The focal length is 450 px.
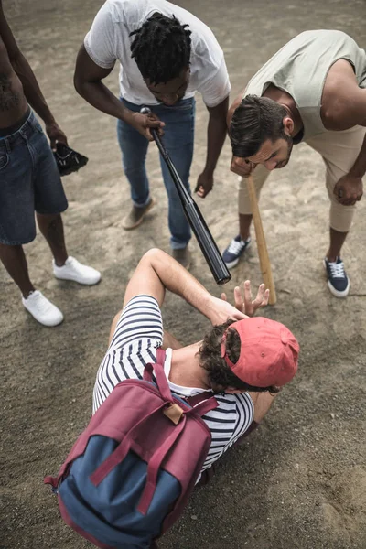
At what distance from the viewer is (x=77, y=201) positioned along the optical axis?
11.5ft

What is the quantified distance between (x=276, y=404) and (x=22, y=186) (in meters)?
1.65

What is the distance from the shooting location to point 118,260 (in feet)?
9.97

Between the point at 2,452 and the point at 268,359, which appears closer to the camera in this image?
the point at 268,359

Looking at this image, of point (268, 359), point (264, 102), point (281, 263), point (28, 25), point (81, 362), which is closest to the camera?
point (268, 359)

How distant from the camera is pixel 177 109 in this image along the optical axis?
239 cm

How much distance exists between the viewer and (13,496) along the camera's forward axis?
1980 millimetres

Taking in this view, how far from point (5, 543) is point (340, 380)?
1.71m

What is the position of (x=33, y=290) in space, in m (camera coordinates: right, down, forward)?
(-0.88, 0.09, 2.63)

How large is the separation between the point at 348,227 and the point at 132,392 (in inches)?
69.8

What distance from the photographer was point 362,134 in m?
2.32

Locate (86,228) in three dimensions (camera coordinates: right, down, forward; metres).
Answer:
(-0.70, -0.34, 3.28)

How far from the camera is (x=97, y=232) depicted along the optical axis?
128 inches

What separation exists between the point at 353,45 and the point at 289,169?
1564mm

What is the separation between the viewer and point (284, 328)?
148 cm

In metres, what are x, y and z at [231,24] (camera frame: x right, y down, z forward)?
(0.67, -3.49, 6.28)

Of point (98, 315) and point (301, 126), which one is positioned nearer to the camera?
point (301, 126)

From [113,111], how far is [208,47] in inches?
22.5

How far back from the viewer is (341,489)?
1.94 meters

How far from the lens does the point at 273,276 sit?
2.85m

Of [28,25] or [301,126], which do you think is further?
[28,25]

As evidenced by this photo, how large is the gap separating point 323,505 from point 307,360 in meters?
0.74

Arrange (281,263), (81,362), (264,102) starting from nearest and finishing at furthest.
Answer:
1. (264,102)
2. (81,362)
3. (281,263)
